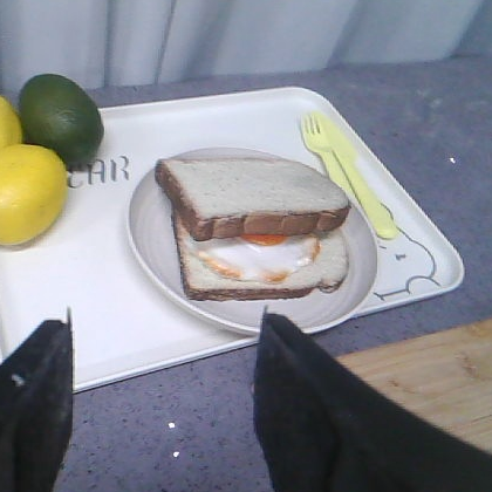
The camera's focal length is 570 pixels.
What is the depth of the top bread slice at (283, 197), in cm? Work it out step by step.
True span ~ 14.0 cm
Endpoints: (170, 200), (346, 196)
Span in the image = sqrt((346 - 170)**2 + (200 - 196)**2) = 176 px
Distance from the camera = focal length * true span / span in the image = 570 * 14.0 / 176 = 45.3 cm
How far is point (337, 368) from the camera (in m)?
0.09
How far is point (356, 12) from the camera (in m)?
0.66
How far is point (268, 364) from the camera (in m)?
0.11
